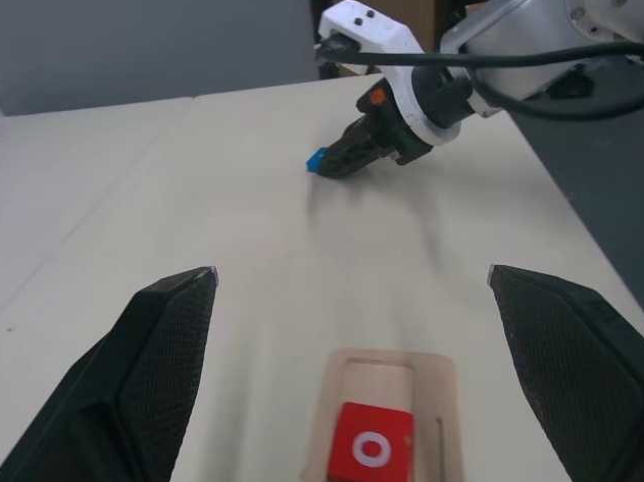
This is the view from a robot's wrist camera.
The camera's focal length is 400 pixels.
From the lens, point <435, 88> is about 9.9 in away.
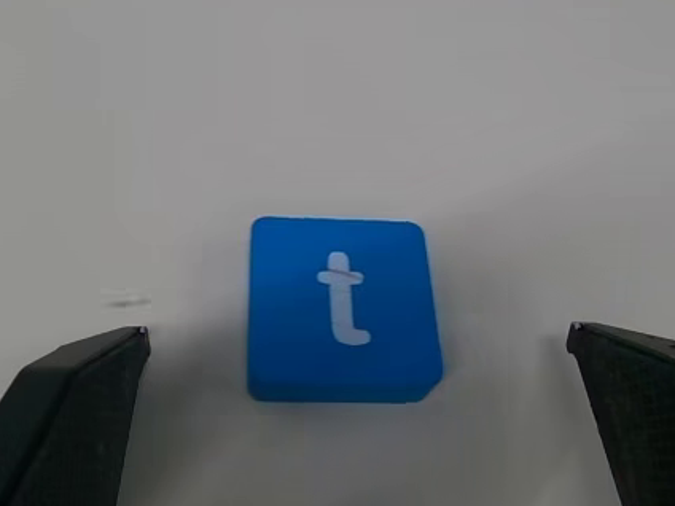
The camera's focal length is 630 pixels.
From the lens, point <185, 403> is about 4.2 in away.
